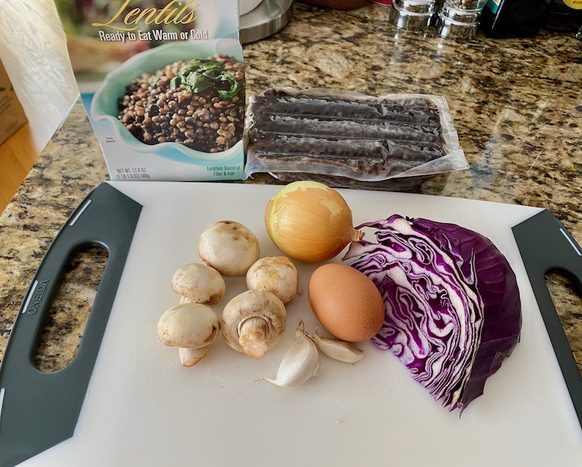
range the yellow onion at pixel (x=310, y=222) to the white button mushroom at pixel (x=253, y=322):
82mm
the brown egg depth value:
415mm
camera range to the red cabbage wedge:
419mm
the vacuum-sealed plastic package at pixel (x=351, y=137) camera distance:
527mm
